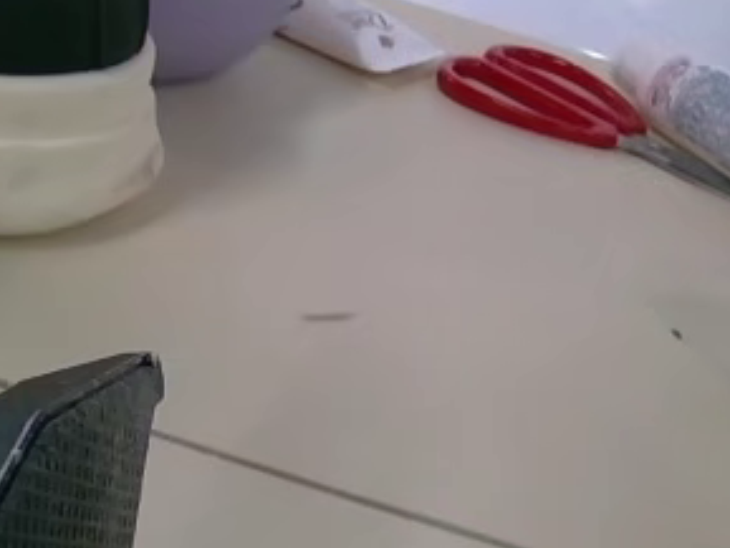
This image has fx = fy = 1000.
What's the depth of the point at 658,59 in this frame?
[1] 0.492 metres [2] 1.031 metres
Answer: [1]
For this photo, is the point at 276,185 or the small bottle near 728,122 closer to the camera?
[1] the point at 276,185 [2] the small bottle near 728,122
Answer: [1]
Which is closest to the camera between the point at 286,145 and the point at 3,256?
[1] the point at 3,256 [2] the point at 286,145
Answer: [1]
